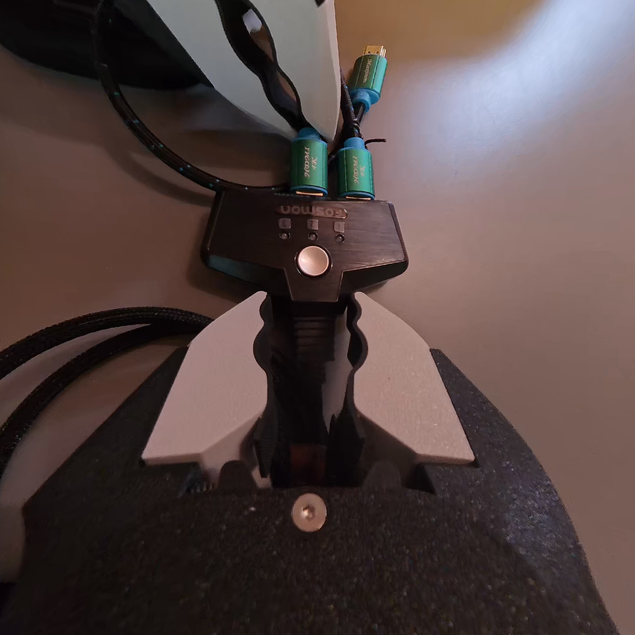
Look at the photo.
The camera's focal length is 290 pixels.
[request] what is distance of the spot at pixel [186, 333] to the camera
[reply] 13.5 centimetres
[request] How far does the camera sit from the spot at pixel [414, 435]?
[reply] 6.8 centimetres
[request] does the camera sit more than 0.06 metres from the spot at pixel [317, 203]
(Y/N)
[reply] Y
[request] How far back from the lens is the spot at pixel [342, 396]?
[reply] 14.9 centimetres
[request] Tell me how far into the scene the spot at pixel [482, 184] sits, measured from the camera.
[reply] 18.5 centimetres
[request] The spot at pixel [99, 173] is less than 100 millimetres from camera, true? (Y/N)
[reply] N
